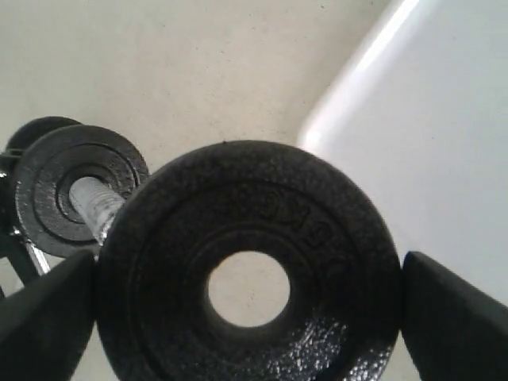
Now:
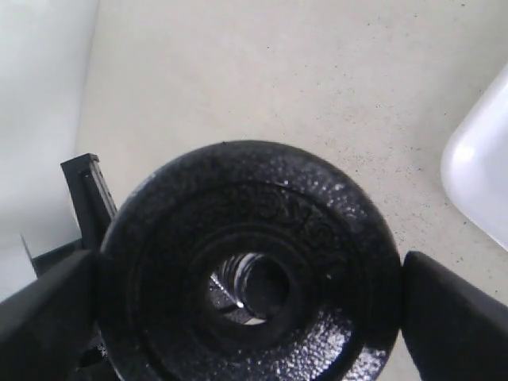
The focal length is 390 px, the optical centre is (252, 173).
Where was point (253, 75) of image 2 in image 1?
[150, 54]
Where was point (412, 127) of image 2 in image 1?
[279, 112]
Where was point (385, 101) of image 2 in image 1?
[260, 88]
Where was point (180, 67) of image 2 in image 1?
[79, 38]
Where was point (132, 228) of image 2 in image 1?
on the gripper
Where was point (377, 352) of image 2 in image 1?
moved
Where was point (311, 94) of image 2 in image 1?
[200, 76]
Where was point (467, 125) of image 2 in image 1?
[317, 112]
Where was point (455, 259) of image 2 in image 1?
hidden
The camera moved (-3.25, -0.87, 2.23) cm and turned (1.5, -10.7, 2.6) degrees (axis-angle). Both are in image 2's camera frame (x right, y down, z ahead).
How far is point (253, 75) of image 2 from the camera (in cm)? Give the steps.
In image 1: (150, 54)
Lens distortion: small
With the camera's turn undone = (150, 54) rotated by (-1.5, 10.7, -2.6) degrees = (221, 72)
Disparity in x = 221 - 253 = -32 px
Pixels from centre = 221 - 252 = -31 px
Depth = (focal length · move right - pixels from centre · move ahead) / disparity = (390 · (-3.25) - (-31) · 2.23) / (-32) = (-1267.5 - (-69.13)) / (-32) = -1198.37 / (-32) = 37.4 cm
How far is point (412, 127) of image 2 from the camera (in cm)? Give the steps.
In image 1: (279, 112)
Lens distortion: small
With the camera's turn undone = (279, 112) rotated by (-1.5, 10.7, -2.6) degrees = (351, 118)
Disparity in x = 351 - 412 = -61 px
Pixels from centre = 351 - 252 = 99 px
Depth = (focal length · move right - pixels from centre · move ahead) / disparity = (390 · (-3.25) - 99 · 2.23) / (-61) = (-1267.5 - 220.77) / (-61) = -1488.27 / (-61) = 24.4 cm
